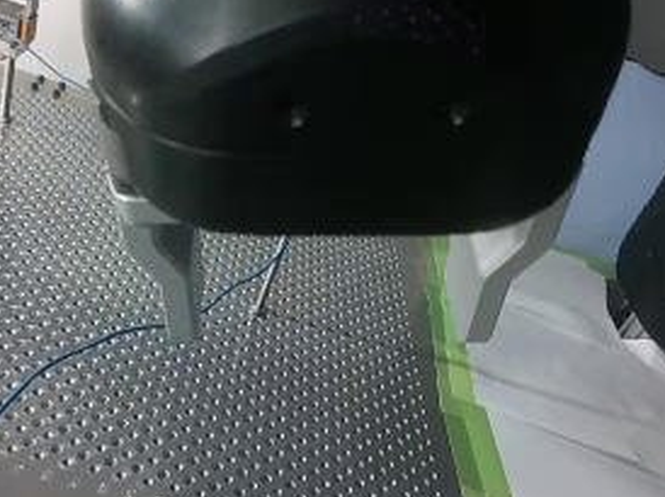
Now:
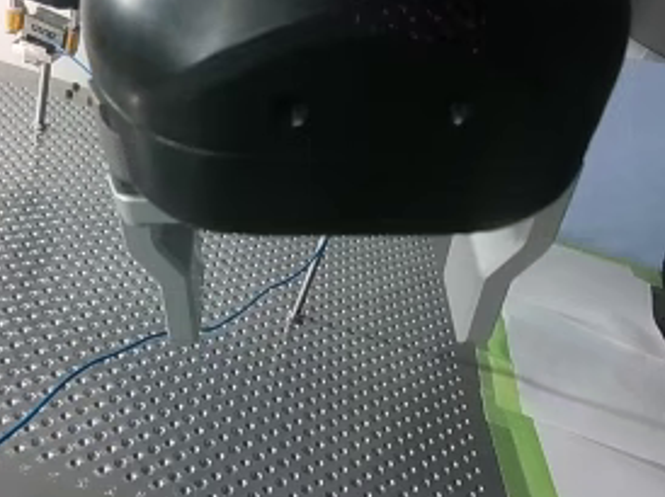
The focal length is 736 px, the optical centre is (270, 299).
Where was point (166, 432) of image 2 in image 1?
[129, 425]
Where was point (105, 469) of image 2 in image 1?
[69, 461]
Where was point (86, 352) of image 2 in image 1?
[50, 347]
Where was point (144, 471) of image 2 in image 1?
[108, 463]
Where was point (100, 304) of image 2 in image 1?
[65, 299]
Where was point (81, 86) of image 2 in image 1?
[47, 79]
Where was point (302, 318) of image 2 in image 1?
[265, 312]
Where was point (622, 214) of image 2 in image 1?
[579, 208]
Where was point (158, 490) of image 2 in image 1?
[122, 482]
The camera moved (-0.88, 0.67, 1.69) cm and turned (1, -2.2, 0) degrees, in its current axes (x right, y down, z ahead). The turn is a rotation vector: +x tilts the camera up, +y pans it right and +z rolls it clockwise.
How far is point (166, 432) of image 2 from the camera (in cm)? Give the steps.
Same point in image 1: (129, 425)
Lens distortion: small
Corrected for the turn = (129, 425) rotated by (-1, 2.2, 0) degrees = (158, 437)
Disparity in x = 158 - 166 = -8 px, too small to triangulate
Estimated depth: about 56.7 cm
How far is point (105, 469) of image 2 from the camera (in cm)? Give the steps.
Same point in image 1: (69, 461)
Lens distortion: small
Corrected for the turn = (69, 461) rotated by (-1, 2.2, 0) degrees = (98, 473)
Disparity in x = 98 - 105 = -7 px, too small to triangulate
Estimated depth: about 52.3 cm
